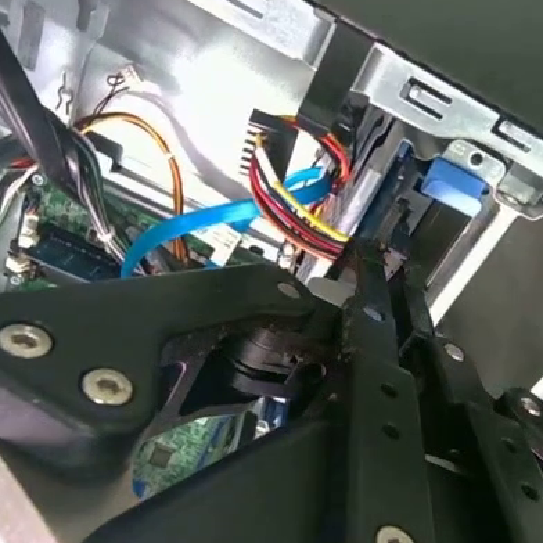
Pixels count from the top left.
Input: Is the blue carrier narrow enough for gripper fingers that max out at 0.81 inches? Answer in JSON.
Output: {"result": true}
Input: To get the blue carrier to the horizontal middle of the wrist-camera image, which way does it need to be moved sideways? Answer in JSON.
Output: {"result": "left"}
